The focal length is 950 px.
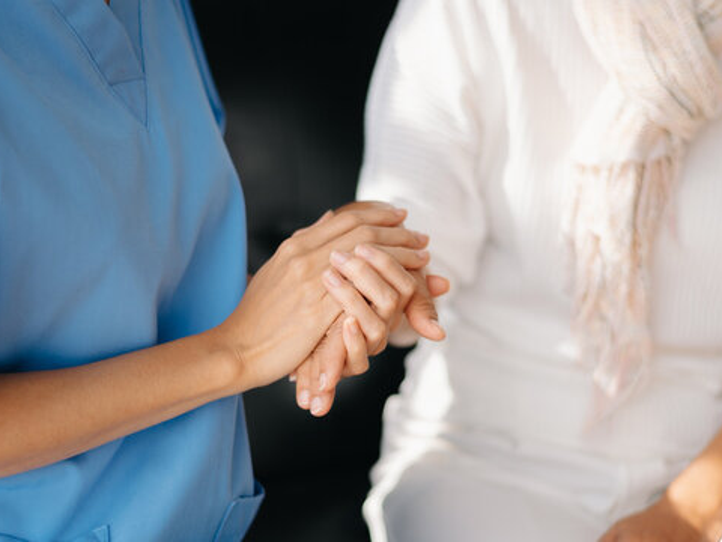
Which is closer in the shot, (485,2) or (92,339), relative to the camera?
(92,339)

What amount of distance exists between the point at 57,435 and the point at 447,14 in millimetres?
753

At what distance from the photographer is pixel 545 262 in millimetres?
1278

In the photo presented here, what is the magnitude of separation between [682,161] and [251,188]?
0.66 m

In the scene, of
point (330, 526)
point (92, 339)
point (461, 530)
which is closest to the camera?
point (92, 339)

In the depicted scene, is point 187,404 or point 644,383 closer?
point 187,404

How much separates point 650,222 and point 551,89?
0.22 meters

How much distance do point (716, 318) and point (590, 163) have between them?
0.92 feet

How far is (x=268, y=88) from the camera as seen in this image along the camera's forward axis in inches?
58.9

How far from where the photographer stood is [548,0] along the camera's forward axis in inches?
49.6

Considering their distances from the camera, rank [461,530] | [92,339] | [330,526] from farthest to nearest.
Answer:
[330,526] > [461,530] > [92,339]

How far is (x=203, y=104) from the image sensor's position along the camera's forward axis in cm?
100

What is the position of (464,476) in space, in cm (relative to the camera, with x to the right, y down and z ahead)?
(14, 28, 127)

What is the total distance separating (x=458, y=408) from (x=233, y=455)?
0.41 meters

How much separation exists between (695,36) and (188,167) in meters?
0.66

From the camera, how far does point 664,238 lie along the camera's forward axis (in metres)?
1.27

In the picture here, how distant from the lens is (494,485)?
1.27 m

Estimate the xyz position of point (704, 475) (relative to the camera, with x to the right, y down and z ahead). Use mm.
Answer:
(434, 257, 1192)

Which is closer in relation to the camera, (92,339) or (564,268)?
(92,339)

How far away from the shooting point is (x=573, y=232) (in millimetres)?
1250

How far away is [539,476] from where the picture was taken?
1.27 metres

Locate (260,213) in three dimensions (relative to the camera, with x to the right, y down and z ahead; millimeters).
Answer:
(-162, -94, 1532)

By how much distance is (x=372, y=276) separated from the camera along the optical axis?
962mm
